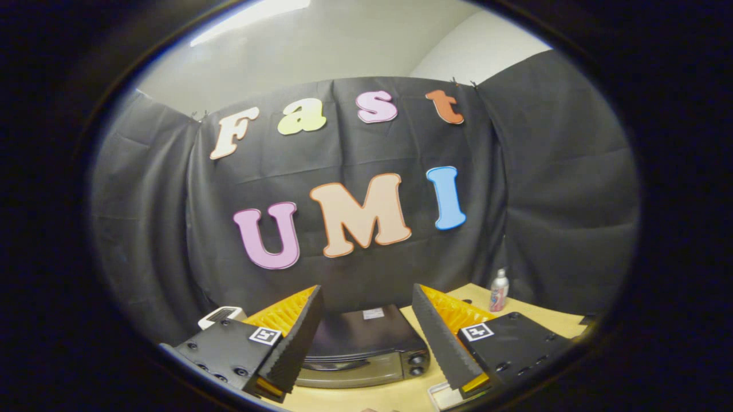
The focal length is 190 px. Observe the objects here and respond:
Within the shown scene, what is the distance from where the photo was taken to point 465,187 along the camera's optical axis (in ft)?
2.690

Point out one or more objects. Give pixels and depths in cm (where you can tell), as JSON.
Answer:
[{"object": "wooden table", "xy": [538, 317]}, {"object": "dark grille", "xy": [220, 316]}, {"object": "toaster oven", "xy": [366, 343], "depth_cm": 28.9}, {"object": "small bottle", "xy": [498, 290], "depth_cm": 48.6}]

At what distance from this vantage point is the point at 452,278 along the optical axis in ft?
2.584

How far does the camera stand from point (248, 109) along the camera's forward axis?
675 mm

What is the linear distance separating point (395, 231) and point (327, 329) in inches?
19.43

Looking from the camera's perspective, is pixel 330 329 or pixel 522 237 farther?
pixel 522 237

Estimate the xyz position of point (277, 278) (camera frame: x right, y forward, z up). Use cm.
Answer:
(-38.7, 66.2, -30.9)

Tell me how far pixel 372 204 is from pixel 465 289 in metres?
0.648

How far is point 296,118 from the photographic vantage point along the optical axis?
0.716 metres

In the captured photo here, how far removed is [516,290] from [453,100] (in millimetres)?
1353

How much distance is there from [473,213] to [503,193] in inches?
11.08

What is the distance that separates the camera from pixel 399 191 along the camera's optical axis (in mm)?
759

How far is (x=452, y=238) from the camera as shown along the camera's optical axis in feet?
2.622

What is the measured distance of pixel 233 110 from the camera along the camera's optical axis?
2.180 feet

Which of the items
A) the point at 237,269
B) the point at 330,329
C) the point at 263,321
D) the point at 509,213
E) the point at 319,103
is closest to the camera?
the point at 263,321

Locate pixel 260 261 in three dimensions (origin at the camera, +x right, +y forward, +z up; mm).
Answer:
(-457, 657, -226)

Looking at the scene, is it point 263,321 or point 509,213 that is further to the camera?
point 509,213

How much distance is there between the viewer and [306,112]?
0.724 meters
